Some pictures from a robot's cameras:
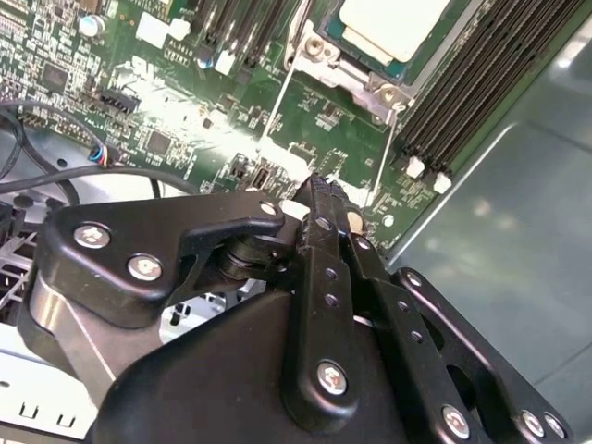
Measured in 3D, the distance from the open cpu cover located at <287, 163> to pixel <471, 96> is 10.7 cm.
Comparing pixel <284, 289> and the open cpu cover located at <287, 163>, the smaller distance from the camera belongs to pixel <284, 289>.
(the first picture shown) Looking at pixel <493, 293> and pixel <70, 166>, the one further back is pixel <70, 166>.
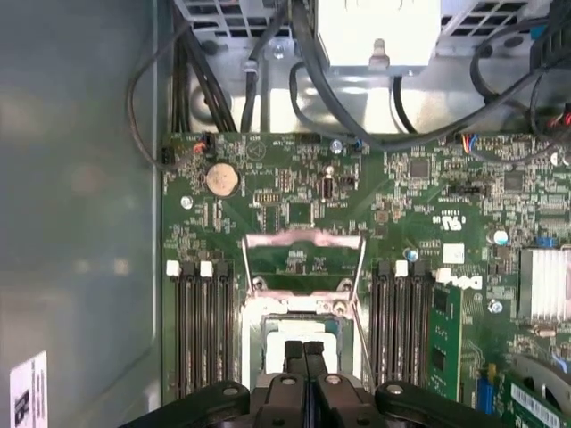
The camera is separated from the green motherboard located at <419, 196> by 22.0 cm.
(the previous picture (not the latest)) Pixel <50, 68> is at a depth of 18.3 cm.
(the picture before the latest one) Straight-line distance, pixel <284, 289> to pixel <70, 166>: 19.1 cm.
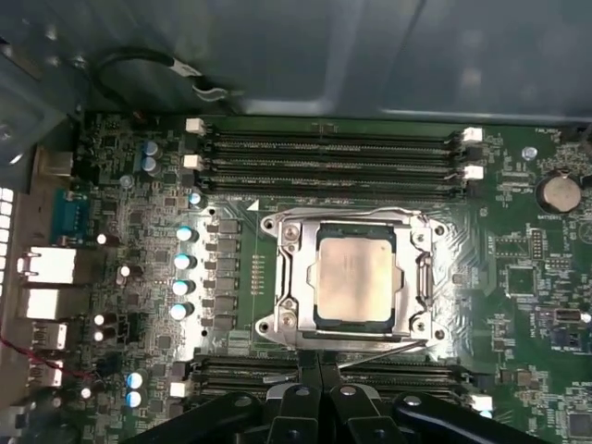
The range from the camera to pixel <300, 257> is 19.5 cm.
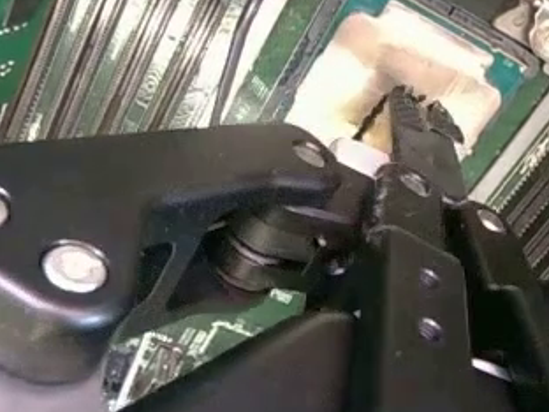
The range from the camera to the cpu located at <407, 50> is 15.2 cm.
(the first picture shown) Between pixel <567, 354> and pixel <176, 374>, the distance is 13.6 cm.
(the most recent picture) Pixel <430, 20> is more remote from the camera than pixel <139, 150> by 5.7 cm.
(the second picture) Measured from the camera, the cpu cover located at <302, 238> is 22.3 cm away.
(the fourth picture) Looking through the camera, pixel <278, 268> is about 11.0 cm away.
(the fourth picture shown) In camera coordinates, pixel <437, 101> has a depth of 15.6 cm.
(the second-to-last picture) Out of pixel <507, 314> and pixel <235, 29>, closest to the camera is pixel <235, 29>.
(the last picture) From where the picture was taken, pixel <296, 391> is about 7.3 cm away.
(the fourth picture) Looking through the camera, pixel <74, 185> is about 8.2 cm away.
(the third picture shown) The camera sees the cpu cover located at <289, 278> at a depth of 19.5 cm.
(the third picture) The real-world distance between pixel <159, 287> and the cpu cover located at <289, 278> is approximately 7.1 cm.
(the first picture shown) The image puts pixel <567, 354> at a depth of 12.7 cm.
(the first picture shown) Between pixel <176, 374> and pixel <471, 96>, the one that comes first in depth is pixel <176, 374>.
